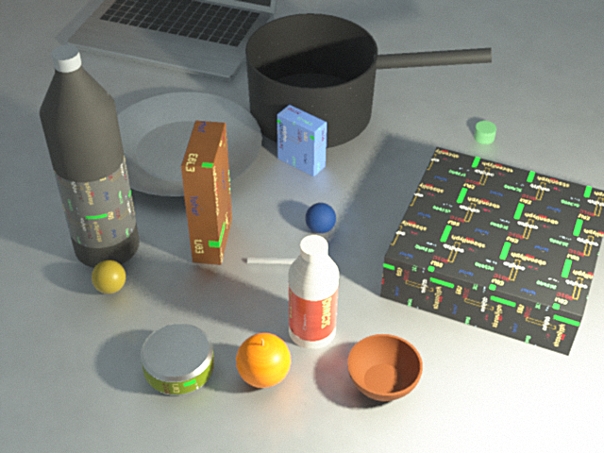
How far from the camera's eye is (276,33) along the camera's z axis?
141.6 cm

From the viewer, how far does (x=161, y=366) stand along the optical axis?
103.1 cm

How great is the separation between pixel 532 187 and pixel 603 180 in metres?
0.19

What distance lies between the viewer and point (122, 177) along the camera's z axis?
3.634 feet

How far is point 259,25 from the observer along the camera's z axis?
1.57 metres

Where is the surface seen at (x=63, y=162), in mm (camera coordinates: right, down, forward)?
(-282, -75, 1056)

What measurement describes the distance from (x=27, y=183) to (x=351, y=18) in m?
0.66

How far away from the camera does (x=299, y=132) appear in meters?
1.27

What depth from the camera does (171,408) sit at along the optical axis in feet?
3.39

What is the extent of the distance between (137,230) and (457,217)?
1.395 feet

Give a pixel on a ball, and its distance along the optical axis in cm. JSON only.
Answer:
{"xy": [109, 276], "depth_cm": 112.4}

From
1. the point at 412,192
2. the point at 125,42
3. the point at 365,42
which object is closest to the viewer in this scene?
the point at 412,192

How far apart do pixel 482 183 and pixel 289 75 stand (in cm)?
43.8

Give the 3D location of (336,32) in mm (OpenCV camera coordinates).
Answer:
(55, -310, 1423)

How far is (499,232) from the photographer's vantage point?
112.6 cm

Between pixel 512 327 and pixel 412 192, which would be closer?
pixel 512 327

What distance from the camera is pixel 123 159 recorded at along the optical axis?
3.613 feet

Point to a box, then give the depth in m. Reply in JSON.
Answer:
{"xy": [301, 140], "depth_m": 1.281}
